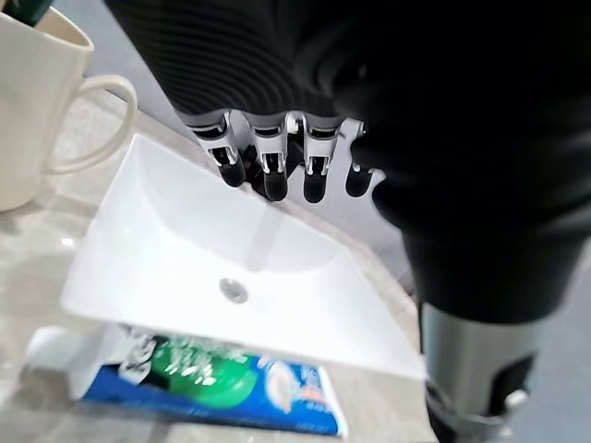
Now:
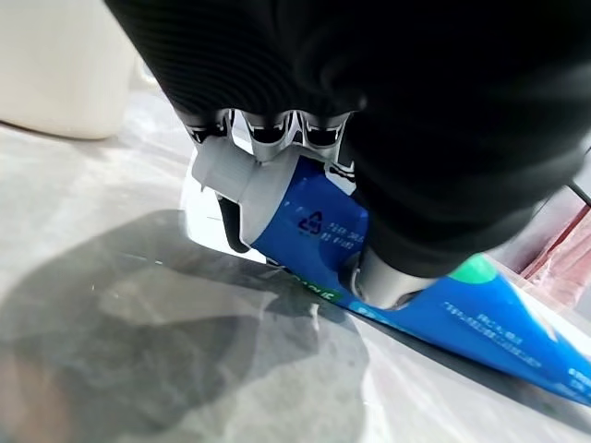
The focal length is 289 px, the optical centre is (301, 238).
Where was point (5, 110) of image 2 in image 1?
out of view
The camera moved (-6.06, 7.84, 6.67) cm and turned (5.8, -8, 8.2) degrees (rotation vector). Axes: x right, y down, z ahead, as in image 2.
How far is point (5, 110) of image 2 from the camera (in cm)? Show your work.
In image 1: out of view, so can't triangulate
Depth ≈ 16.7 cm
